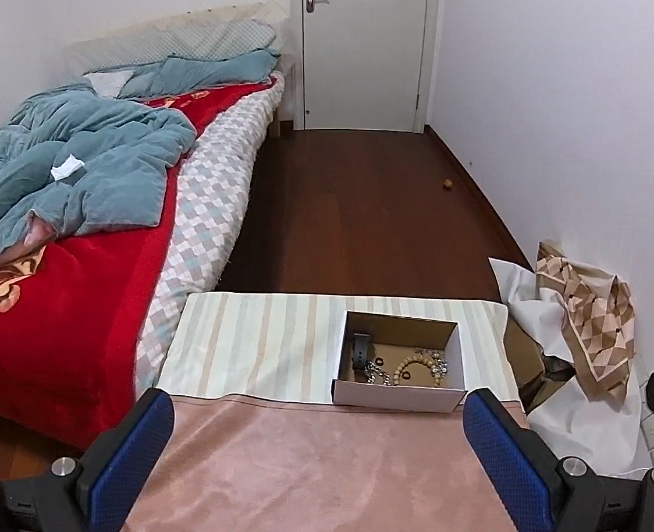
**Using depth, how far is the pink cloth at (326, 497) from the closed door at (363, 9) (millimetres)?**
2398 millimeters.

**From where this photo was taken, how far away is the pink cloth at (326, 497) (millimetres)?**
379 millimeters.

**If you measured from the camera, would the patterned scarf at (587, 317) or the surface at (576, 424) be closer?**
The surface at (576, 424).

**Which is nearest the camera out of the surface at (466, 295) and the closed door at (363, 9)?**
The surface at (466, 295).

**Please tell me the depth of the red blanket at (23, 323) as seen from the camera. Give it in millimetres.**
478 millimeters.

